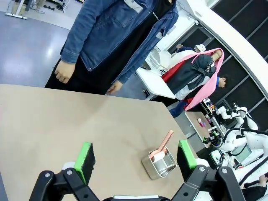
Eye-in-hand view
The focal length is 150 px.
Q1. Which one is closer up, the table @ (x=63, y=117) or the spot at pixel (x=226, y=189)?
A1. The spot at pixel (x=226, y=189)

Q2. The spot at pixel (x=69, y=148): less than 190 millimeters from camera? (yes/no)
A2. No

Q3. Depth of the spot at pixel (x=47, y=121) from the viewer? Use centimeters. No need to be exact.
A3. About 43 centimeters

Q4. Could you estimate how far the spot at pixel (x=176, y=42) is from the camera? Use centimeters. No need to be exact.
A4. About 491 centimeters

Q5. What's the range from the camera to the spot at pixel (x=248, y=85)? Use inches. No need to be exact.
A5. About 133 inches

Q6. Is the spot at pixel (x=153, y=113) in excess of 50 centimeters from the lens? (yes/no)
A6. Yes

